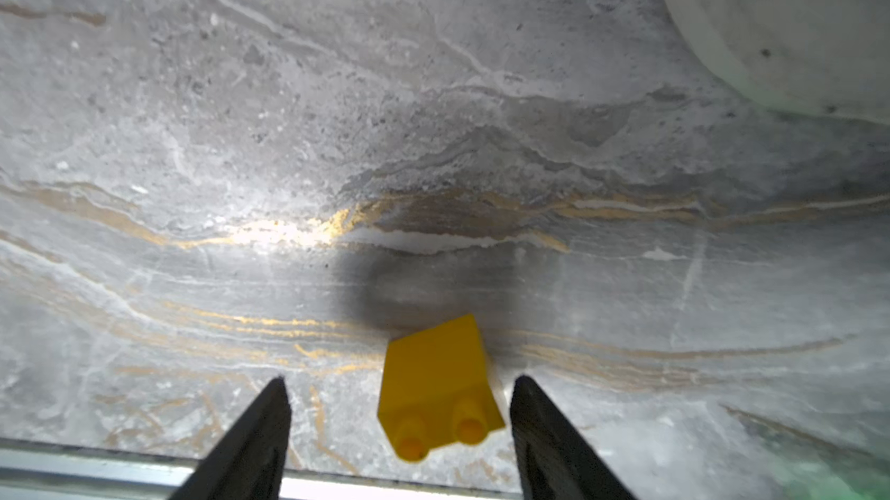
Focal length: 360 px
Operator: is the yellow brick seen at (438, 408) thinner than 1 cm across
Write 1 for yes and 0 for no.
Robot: 0
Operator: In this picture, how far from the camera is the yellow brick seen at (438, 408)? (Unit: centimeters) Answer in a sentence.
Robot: From the look of it, the yellow brick seen at (438, 408) is 10 cm from the camera.
